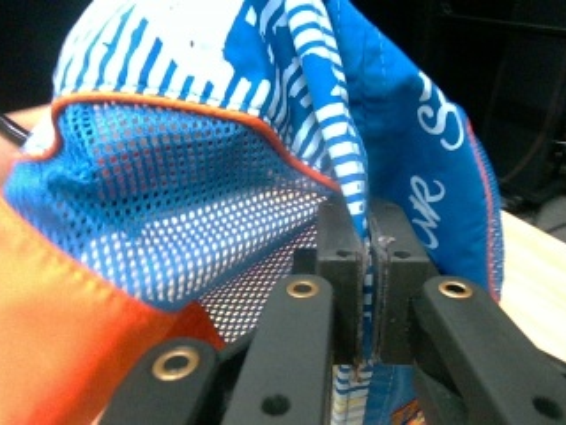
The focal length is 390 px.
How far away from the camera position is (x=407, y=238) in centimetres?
8.5

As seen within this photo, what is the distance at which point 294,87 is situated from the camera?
0.330 feet

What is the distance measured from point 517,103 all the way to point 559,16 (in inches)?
12.05

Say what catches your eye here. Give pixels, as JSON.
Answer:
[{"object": "orange panel", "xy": [41, 319]}]

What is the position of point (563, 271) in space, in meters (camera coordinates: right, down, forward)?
(0.361, 0.077, 0.462)

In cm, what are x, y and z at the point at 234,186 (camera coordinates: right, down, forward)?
(-1.3, -0.7, 10.7)

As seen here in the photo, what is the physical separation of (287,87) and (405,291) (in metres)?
0.061

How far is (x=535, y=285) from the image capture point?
446 mm

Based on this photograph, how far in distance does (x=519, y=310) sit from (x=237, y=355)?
0.453 metres

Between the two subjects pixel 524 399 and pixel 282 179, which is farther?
pixel 282 179

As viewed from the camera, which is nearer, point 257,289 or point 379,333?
point 379,333

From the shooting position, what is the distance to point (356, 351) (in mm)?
82

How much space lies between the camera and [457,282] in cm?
7.1

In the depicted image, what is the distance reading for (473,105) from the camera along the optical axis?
1.415 m

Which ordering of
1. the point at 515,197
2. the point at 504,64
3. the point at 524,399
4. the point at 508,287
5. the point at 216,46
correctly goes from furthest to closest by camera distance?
the point at 515,197 → the point at 504,64 → the point at 508,287 → the point at 216,46 → the point at 524,399

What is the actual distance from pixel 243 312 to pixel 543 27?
1.304m

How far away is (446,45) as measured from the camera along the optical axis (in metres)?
1.408

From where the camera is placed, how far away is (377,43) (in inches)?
3.71
